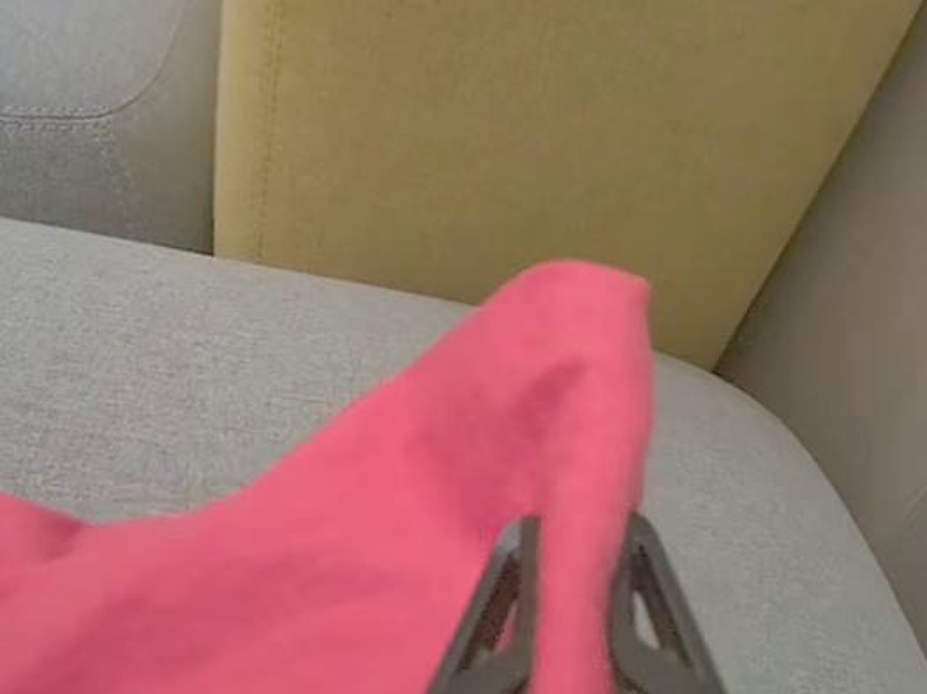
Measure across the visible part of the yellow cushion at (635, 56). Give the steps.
True span ≈ 31.1 cm
Edge pixels: (223, 39), (883, 67)
Span in pixels = √((883 - 223)² + (67 - 39)²) = 661 px
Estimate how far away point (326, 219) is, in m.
0.429
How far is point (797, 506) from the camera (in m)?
0.365
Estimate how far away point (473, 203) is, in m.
0.427
